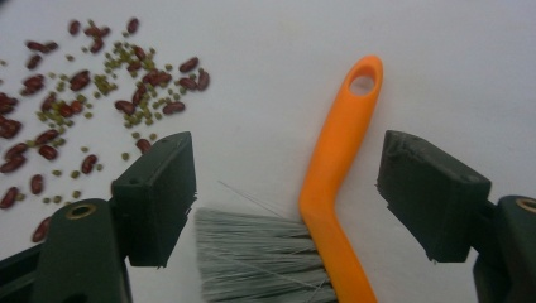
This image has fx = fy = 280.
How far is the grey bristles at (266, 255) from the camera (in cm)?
15.6
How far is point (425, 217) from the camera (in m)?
0.079
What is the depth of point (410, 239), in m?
0.144
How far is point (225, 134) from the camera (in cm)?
18.6
